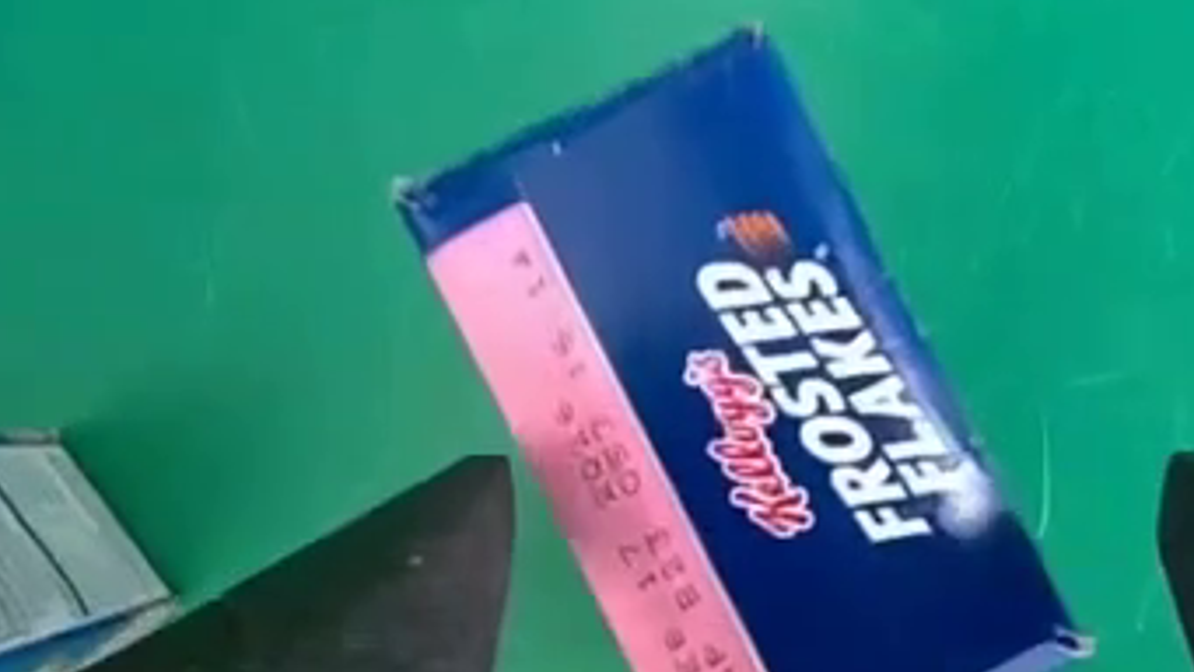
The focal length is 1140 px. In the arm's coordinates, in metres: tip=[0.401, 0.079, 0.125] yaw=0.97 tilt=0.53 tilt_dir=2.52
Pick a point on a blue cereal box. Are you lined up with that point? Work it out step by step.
Blue cereal box: pixel (747, 435)
Going straight down, the gripper lands at: (870, 525)
Gap right in the picture ≈ -0.011 m
Gap up in the picture ≈ 0.007 m
Picture right, in the arm's axes = (cos(yaw), sin(yaw)) = (cos(0.97), sin(0.97)) = (0.565, 0.825)
Picture up, in the arm's axes = (-sin(yaw), cos(yaw)) = (-0.825, 0.565)
Move = gap right × picture right + gap up × picture up = -0.011 × (0.565, 0.825) + 0.007 × (-0.825, 0.565) = (-0.012, -0.005) m
New position = tip + move = (0.401, 0.079) + (-0.012, -0.005) = (0.389, 0.074) m
Length of the move = √((-0.012)² + (-0.005)²) = 0.013 m
Lined up (within 0.02 m)? 0.013 < 0.02, so yes
